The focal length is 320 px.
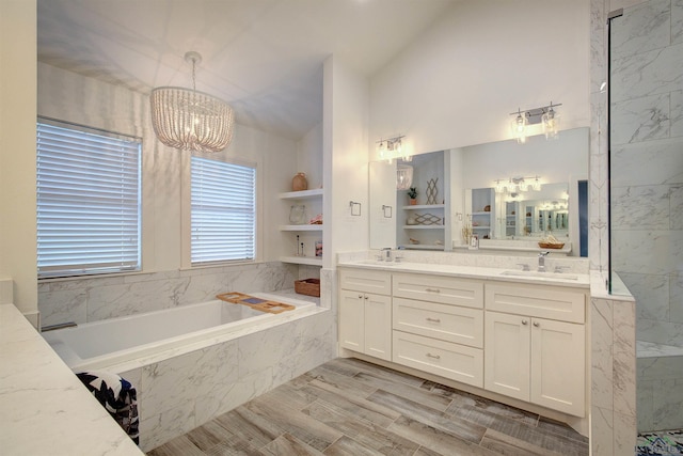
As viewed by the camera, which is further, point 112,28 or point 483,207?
point 483,207

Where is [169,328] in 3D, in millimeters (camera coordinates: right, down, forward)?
(-1595, 928, 2988)

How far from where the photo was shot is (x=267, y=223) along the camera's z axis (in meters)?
4.03

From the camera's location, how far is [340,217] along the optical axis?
316cm

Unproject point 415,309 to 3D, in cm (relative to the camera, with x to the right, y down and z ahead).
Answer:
(61, 67, 267)

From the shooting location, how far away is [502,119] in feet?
9.00

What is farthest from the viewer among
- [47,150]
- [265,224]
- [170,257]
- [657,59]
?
[265,224]

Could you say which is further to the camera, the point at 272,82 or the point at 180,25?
the point at 272,82

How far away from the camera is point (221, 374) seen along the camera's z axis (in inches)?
85.3

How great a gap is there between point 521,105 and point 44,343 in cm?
321

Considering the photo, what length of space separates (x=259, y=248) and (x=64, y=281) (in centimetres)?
184

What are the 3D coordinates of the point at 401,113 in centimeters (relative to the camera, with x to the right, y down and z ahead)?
(62, -118, 332)

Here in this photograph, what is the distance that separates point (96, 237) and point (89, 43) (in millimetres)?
1482

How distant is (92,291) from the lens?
2.66 meters

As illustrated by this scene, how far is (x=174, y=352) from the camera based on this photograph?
1984 mm

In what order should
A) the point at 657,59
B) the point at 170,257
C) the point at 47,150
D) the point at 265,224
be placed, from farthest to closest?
the point at 265,224 → the point at 170,257 → the point at 47,150 → the point at 657,59

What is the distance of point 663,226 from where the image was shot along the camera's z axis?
2.08m

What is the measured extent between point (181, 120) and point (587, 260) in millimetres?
3015

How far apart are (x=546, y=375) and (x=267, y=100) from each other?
3.39m

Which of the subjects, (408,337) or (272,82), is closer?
(408,337)

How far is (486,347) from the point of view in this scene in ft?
7.60

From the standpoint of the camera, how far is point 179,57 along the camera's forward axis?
2619 mm

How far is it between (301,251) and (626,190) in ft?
10.8
